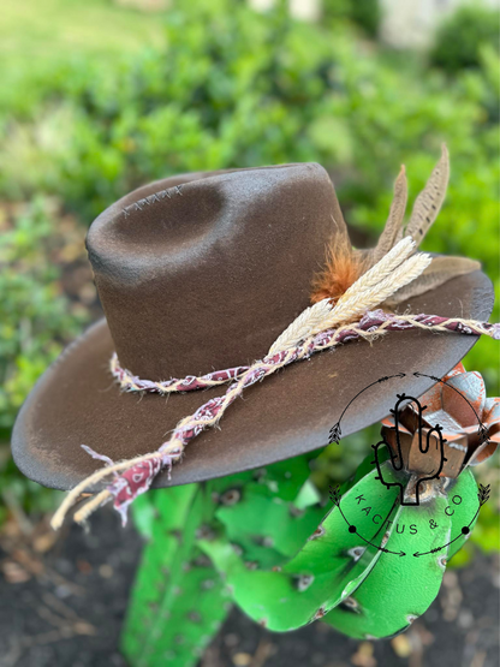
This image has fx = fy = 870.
### For a two-finger grasp, how wide is the hat crown located at [209, 264]? [centimetres]
~19.1 cm.

### Tell which is farther away: the orange fluffy feather located at [337, 274] or the green cactus located at [291, 554].
The green cactus.

### How long is the brown felt cowboy hat located at [221, 319] in reality? [centimetres]
~34.5 cm.

### How far does the hat brim located at [250, 418] lie from the point of view of this shot? [centimetres]
~59.3 cm.

